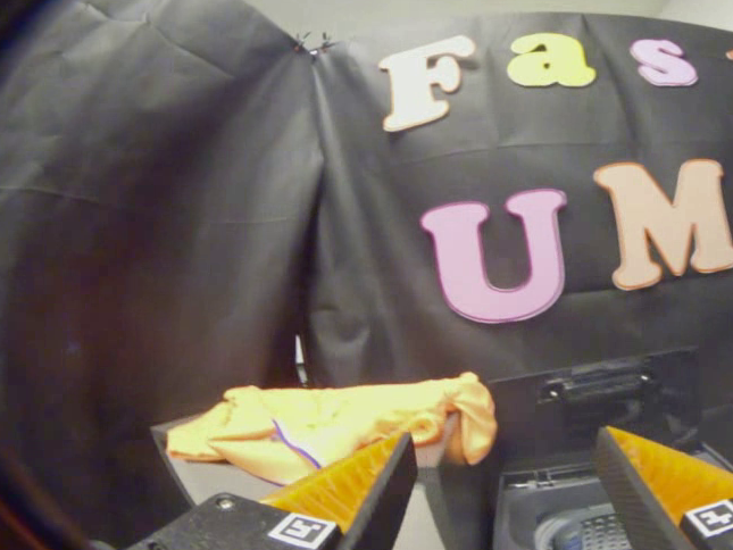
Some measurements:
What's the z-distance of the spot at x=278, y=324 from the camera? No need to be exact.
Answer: 79 cm
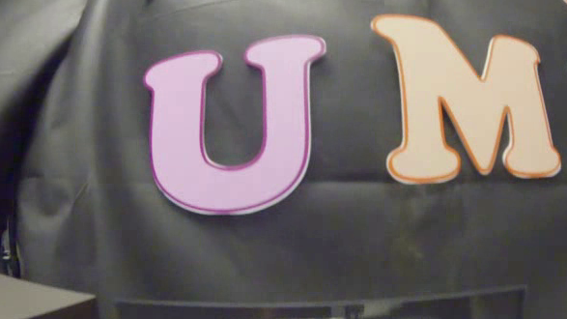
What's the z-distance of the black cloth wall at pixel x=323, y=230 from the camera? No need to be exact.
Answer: 43 cm
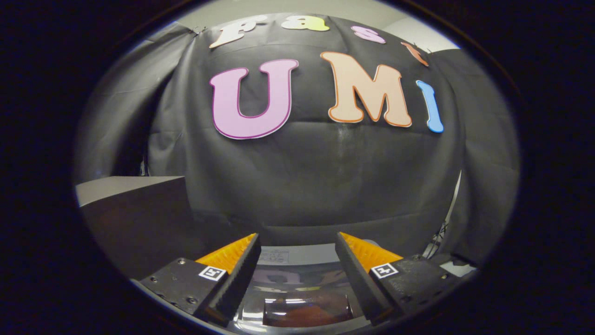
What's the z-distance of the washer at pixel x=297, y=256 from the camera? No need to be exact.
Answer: 28 cm
